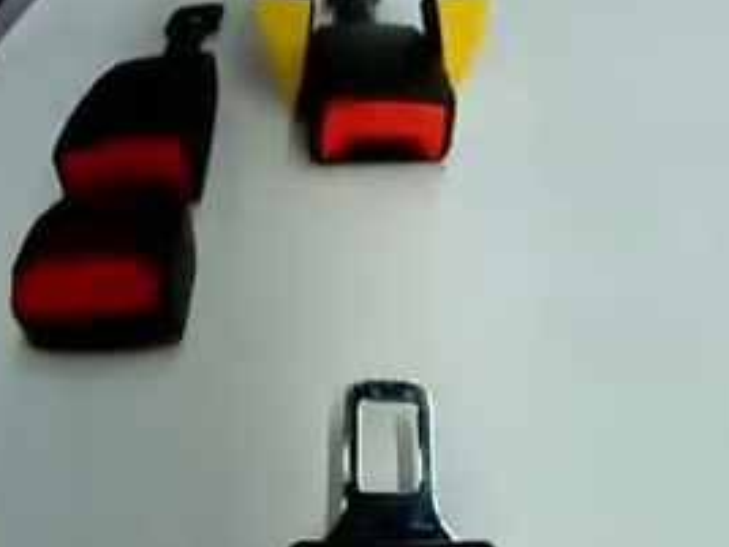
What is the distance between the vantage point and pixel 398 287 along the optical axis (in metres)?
0.183

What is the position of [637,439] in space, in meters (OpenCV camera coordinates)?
(0.082, 0.047, 0.154)

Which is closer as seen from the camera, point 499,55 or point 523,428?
point 523,428

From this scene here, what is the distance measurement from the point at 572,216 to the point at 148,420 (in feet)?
0.533

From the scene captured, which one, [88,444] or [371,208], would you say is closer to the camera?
[88,444]

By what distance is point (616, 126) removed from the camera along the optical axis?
0.806ft

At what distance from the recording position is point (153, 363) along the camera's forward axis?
0.163 meters

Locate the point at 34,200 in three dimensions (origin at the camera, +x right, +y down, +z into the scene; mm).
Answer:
(-132, -34, 205)

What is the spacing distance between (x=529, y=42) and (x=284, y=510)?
0.261 meters

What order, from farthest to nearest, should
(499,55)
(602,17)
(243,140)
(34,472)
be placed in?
(602,17) → (499,55) → (243,140) → (34,472)

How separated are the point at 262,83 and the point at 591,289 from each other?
0.165 meters

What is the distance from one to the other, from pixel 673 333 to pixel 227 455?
15.0cm

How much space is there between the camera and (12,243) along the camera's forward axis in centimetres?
19.1

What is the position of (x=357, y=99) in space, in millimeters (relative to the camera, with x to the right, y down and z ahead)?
(-2, -60, 194)

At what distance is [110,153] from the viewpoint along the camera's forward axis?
176mm

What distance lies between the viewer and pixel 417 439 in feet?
0.491

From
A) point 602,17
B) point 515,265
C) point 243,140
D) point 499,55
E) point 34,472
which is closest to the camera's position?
point 34,472

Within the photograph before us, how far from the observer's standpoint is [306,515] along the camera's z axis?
0.138m

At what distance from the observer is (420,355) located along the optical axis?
16.8 cm

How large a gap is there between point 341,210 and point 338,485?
0.318 feet

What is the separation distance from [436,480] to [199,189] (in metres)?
0.127

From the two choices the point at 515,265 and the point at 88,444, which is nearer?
the point at 88,444

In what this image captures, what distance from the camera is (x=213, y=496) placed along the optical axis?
140mm
